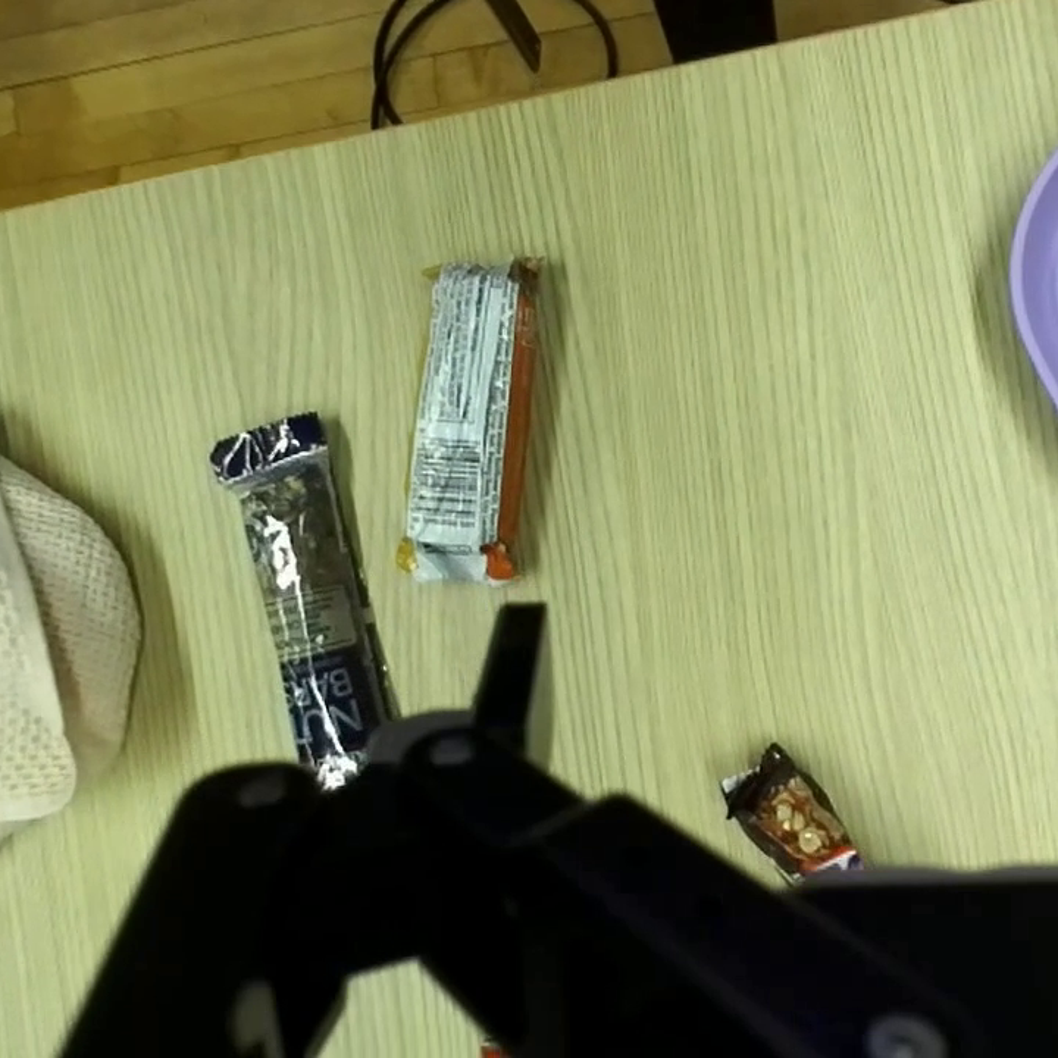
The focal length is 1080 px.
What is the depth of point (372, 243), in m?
0.424
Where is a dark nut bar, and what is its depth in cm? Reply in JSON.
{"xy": [307, 589], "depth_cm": 40.7}
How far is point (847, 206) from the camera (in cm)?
39.6
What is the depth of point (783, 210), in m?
0.399
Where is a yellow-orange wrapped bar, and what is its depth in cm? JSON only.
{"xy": [468, 418], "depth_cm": 39.0}
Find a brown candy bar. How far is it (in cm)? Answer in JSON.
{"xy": [791, 816], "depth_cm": 38.1}
